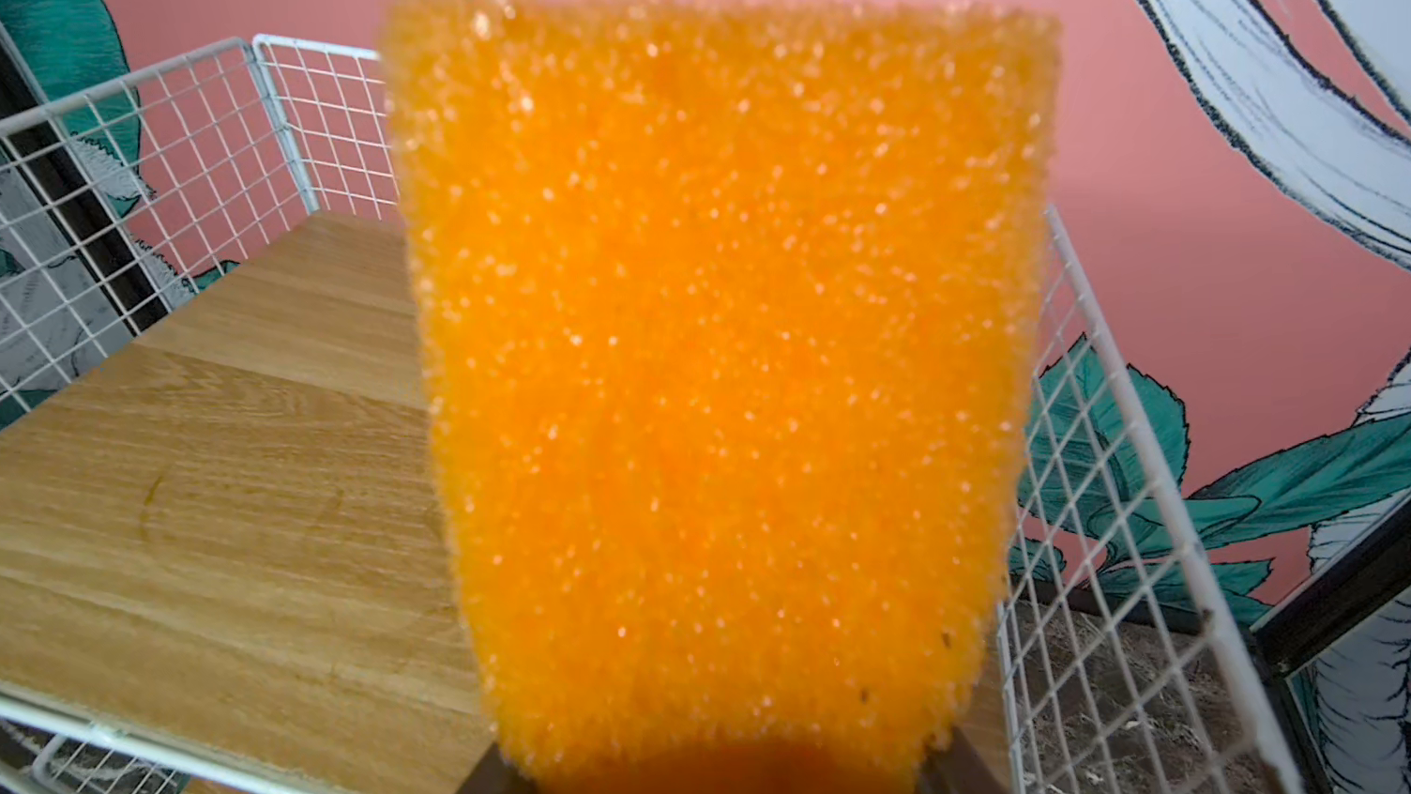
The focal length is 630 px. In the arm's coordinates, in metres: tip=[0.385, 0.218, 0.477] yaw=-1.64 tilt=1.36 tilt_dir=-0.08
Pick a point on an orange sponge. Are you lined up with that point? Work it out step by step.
Orange sponge: pixel (722, 367)
Spot straight below the gripper: (715, 727)
Gap right in the image ~ -0.001 m
Gap up in the image ~ 0.005 m
Image right, in the arm's axes = (cos(yaw), sin(yaw)) = (cos(-1.64), sin(-1.64)) = (-0.069, -0.998)
Image up, in the arm's axes = (-sin(yaw), cos(yaw)) = (0.998, -0.069)
Move = gap right * image right + gap up * image up = -0.001 * (-0.069, -0.998) + 0.005 * (0.998, -0.069) = (0.005, 0.001) m
Target = tip + move = (0.385, 0.218) + (0.005, 0.001) = (0.390, 0.219) m
Distance to move = sqrt(0.005**2 + 0.001**2) = 0.005 m
Lined up (within 0.02 m)? 0.005 < 0.02, so yes
